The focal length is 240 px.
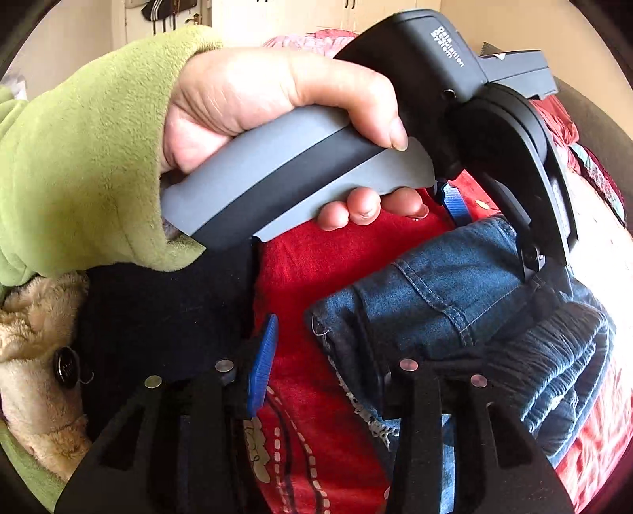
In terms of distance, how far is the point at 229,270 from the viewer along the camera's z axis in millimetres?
171

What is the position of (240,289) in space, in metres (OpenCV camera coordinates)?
(-0.054, 0.022, 0.172)

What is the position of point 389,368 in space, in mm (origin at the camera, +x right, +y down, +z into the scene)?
(26, 38, 76)

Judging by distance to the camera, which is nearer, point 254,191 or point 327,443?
point 254,191

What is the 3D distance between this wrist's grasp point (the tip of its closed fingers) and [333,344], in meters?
0.015

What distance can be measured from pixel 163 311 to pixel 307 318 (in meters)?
0.094

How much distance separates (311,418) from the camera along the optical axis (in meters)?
0.127

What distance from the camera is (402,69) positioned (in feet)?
0.192

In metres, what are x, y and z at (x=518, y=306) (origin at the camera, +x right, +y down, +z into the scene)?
(0.131, 0.030, 0.112)

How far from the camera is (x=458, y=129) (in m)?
0.065

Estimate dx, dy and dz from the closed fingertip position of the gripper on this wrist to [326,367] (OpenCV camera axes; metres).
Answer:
(0.006, 0.029, 0.009)

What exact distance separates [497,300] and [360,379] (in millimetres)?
98

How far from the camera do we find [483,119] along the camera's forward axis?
0.056 meters

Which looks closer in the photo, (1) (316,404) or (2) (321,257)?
(1) (316,404)

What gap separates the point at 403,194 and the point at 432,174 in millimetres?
20

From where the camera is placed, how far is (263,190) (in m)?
0.080

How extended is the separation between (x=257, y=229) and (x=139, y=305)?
11.1cm

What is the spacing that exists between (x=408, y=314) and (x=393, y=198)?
0.066 metres

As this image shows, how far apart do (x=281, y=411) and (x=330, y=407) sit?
1.40 inches

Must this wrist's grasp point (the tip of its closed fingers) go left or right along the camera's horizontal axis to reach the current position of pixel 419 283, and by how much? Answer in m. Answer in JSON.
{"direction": "right", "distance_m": 0.062}

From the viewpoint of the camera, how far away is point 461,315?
11.7 cm

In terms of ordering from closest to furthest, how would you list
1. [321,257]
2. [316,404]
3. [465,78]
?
[465,78] → [316,404] → [321,257]

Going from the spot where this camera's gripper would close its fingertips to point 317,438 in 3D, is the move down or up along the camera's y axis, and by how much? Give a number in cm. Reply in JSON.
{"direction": "down", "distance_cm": 7.3}

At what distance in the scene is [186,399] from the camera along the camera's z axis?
0.064 metres

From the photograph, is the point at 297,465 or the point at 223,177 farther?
the point at 297,465

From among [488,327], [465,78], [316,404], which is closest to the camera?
[465,78]

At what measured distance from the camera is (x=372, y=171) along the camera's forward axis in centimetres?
9.4
